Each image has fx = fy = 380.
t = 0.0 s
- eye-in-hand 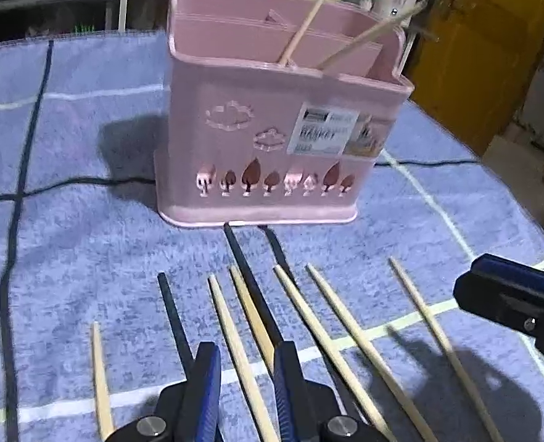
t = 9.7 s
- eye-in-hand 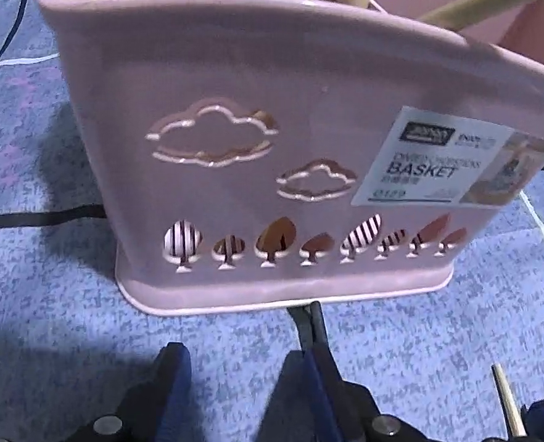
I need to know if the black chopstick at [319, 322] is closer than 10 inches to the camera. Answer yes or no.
yes
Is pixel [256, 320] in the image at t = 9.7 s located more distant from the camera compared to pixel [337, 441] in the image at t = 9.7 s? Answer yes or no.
yes
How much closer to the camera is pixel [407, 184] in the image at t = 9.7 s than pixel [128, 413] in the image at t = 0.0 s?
1.8 inches
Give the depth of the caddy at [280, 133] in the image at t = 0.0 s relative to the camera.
8.4 inches
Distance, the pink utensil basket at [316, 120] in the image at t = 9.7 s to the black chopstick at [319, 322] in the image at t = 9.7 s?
3.3 inches
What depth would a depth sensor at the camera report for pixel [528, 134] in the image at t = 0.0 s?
120.7 inches
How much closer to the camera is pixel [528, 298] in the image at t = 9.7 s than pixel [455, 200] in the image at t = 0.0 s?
7.3 inches
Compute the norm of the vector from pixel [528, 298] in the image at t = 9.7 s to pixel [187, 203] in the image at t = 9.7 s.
6.8 inches
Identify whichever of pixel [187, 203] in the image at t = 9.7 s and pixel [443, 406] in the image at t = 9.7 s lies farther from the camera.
pixel [443, 406] in the image at t = 9.7 s
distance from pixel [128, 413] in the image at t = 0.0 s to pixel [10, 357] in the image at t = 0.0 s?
2.6 inches
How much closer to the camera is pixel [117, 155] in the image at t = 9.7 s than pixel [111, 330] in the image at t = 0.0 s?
3.8 inches
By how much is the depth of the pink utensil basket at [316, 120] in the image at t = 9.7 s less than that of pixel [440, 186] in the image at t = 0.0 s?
11.0 inches
